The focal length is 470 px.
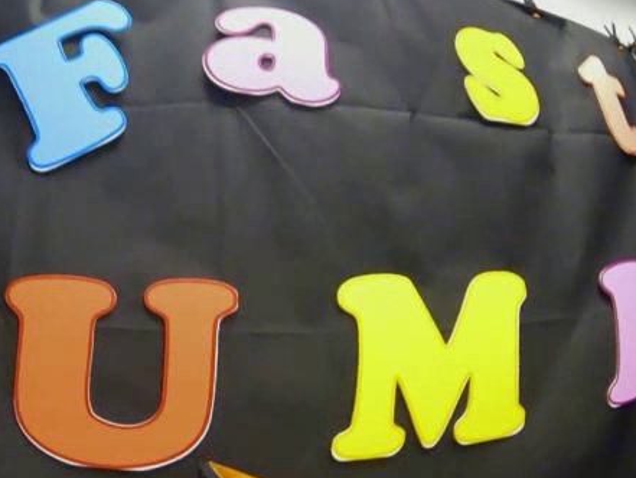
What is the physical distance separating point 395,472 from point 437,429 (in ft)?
0.301

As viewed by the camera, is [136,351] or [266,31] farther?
[266,31]

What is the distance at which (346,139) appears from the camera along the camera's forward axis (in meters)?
0.739

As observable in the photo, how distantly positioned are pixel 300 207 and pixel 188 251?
0.182 m

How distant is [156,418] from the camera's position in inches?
20.06

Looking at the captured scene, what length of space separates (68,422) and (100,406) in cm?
4.8

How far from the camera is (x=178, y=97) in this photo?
68.0cm

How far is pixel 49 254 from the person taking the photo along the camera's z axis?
533mm

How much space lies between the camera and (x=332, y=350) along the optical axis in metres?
0.619

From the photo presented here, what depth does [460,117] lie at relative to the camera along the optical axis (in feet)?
2.648

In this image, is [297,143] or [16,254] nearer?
[16,254]

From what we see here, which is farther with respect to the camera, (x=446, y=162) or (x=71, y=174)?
(x=446, y=162)

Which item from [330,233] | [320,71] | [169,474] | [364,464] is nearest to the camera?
[169,474]

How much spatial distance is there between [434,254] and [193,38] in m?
0.571

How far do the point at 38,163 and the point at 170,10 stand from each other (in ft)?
1.439

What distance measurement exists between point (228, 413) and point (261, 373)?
7.3 centimetres

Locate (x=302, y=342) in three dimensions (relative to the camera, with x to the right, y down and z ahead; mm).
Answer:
(-16, 155, 609)

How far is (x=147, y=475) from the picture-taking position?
1.573 feet

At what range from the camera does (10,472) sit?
0.413 metres

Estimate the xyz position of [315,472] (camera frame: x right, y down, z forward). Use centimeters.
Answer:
(2.6, 34.4, 55.2)

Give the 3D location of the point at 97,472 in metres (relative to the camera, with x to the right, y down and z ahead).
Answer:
(-0.246, 0.336, 0.457)

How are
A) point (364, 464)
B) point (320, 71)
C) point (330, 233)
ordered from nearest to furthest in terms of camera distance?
point (364, 464)
point (330, 233)
point (320, 71)

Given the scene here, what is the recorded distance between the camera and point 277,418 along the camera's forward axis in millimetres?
562
